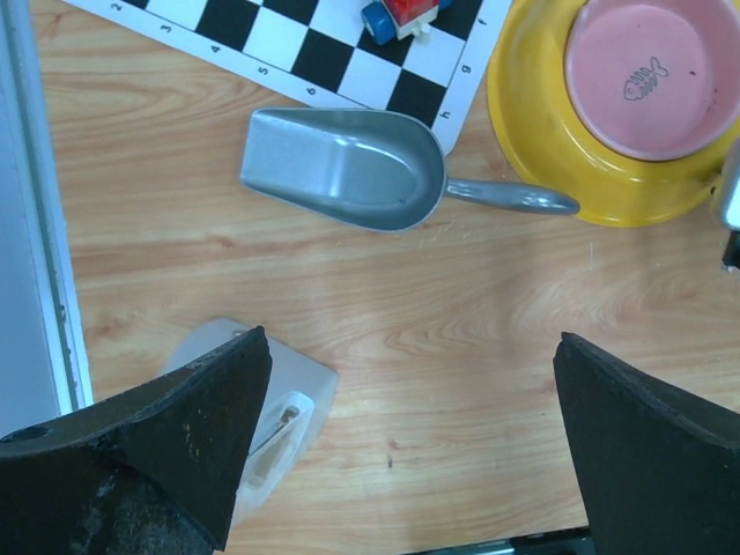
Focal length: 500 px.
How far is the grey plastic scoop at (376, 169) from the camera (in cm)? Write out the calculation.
Actual size ≈ 22.2 cm
Endpoints: (244, 151), (569, 197)
Size in the image = √((569 - 244)² + (197 - 151)²) = 328 px
Distance from the camera = focal length × actual size / size in the image = 500 × 22.2 / 328 = 33.8 cm
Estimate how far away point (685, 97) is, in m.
0.359
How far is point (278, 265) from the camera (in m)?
0.372
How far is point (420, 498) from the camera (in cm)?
38.6
